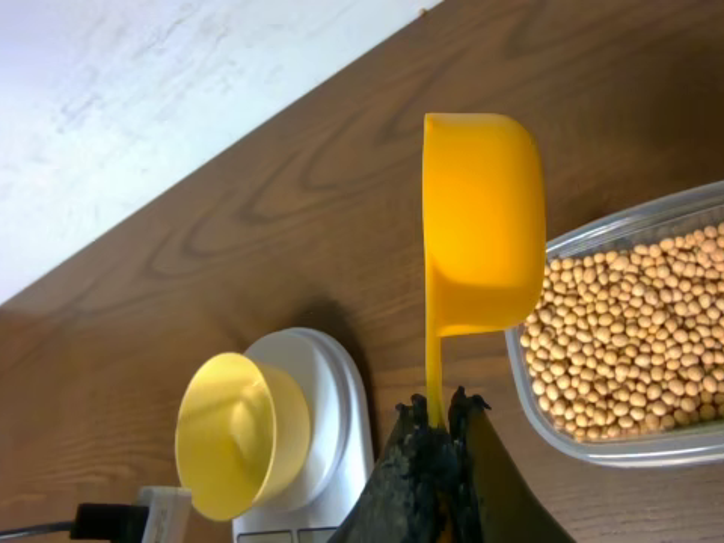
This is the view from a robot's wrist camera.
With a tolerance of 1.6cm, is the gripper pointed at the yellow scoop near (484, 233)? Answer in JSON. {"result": false}
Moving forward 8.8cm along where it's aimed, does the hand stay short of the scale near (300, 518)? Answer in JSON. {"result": true}
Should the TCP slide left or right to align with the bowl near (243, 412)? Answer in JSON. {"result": "left"}
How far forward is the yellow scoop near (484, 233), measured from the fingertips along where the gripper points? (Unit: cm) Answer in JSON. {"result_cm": 2.3}
